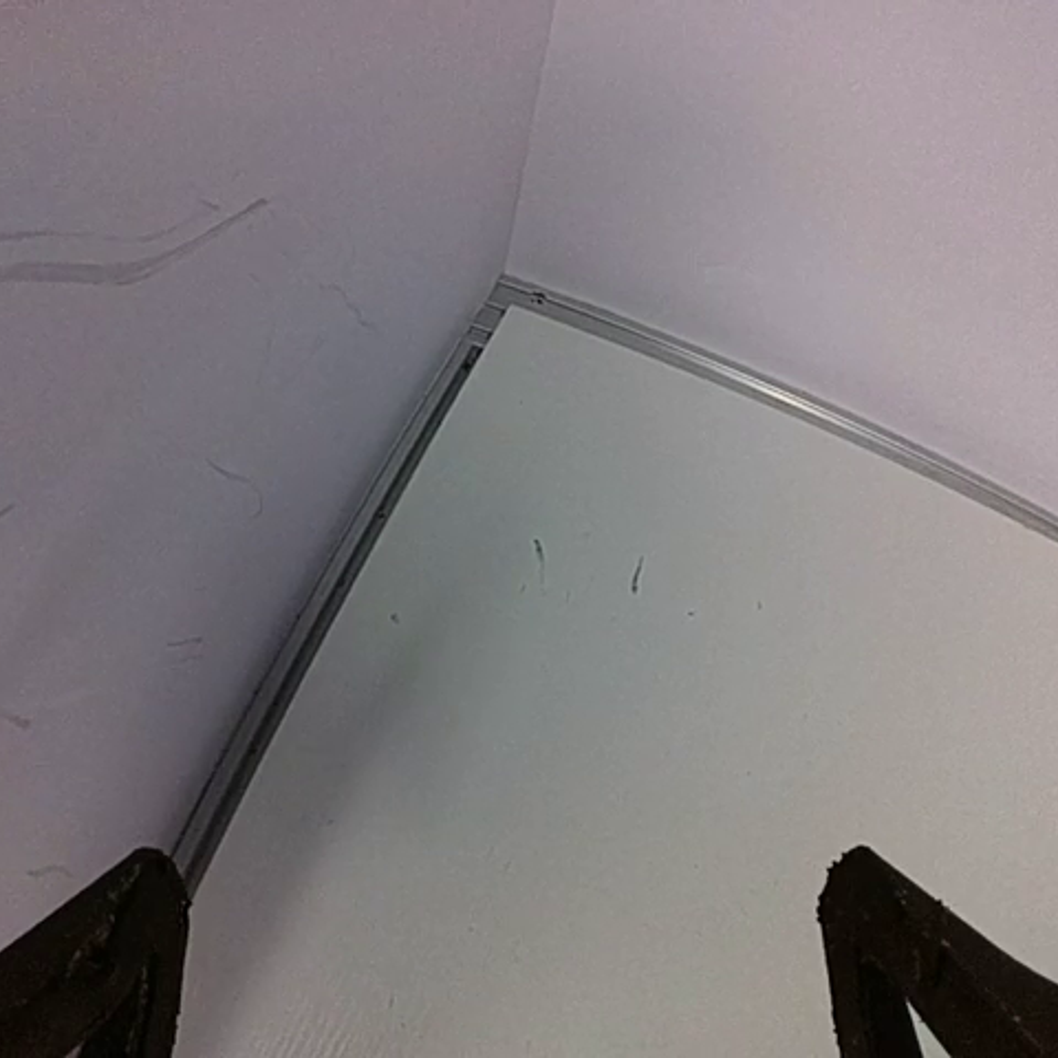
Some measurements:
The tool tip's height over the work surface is 28.7 cm.
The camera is 39.3 cm above the work surface.
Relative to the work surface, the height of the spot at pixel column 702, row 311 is 2.2 cm.
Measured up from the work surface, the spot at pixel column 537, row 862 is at 0.0 cm.
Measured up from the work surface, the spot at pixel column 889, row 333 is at 7.5 cm.
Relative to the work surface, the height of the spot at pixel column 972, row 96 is 27.4 cm.
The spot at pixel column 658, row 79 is 19.5 cm above the work surface.
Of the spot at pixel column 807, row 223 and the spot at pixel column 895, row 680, the spot at pixel column 895, row 680 is lower.
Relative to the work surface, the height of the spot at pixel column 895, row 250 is 14.3 cm.
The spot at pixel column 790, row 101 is 21.5 cm above the work surface.
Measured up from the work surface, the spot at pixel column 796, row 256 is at 10.3 cm.
